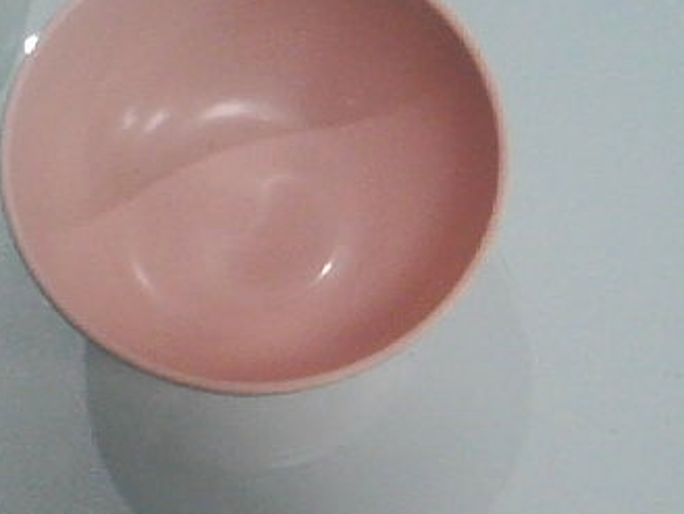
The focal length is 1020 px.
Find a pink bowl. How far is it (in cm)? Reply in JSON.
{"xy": [252, 144], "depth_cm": 32.6}
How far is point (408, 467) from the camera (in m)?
0.307
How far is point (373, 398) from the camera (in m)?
0.314
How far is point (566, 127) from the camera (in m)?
0.337
